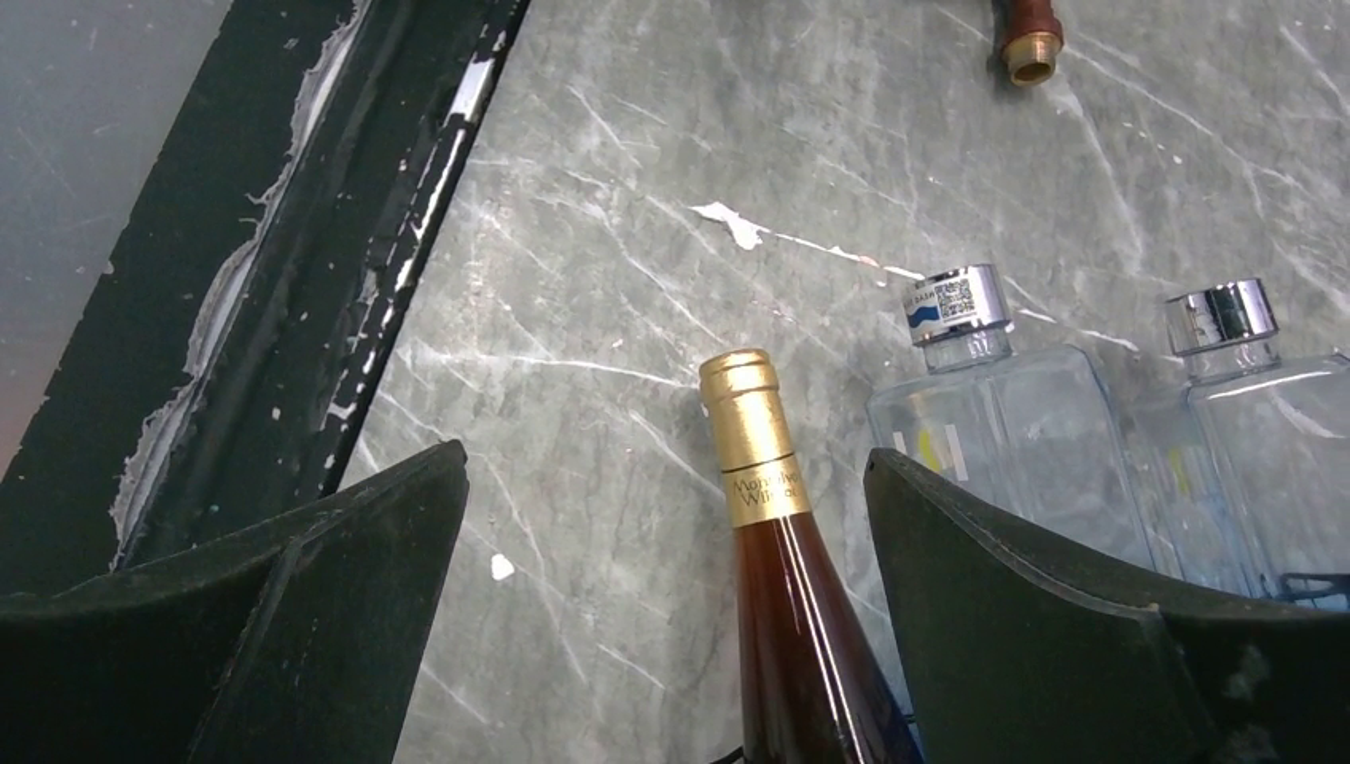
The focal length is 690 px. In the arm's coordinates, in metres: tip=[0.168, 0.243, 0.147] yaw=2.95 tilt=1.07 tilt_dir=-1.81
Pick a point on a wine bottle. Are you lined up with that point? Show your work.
Wine bottle: at (817, 701)
Where the gripper would land if it went straight down: (646, 490)
Offset right in the image ≈ 0.056 m
Offset up in the image ≈ -0.072 m
Image right, in the arm's axes = (cos(yaw), sin(yaw)) = (cos(2.95), sin(2.95)) = (-0.982, 0.190)
Image up, in the arm's axes = (-sin(yaw), cos(yaw)) = (-0.190, -0.982)
Move = offset right × image right + offset up × image up = 0.056 × (-0.982, 0.190) + (-0.072) × (-0.190, -0.982) = (-0.041, 0.081) m
New position = tip + move = (0.168, 0.243) + (-0.041, 0.081) = (0.127, 0.324) m
Length of the move = √((-0.041)² + 0.081²) = 0.091 m
Lined up (within 0.02 m)? 0.091 ≥ 0.02, so no
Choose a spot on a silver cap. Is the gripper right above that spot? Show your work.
Silver cap: at (1221, 317)
Where the gripper would land if it went straight down: (646, 490)
Offset right in the image ≈ 0.209 m
Offset up in the image ≈ 0.060 m
Image right, in the arm's axes = (cos(yaw), sin(yaw)) = (cos(2.95), sin(2.95)) = (-0.982, 0.190)
Image up, in the arm's axes = (-sin(yaw), cos(yaw)) = (-0.190, -0.982)
Move = offset right × image right + offset up × image up = 0.209 × (-0.982, 0.190) + 0.060 × (-0.190, -0.982) = (-0.217, -0.019) m
New position = tip + move = (0.168, 0.243) + (-0.217, -0.019) = (-0.049, 0.224) m
Length of the move = √((-0.217)² + (-0.019)²) = 0.218 m
Lined up (within 0.02 m)? 0.218 ≥ 0.02, so no
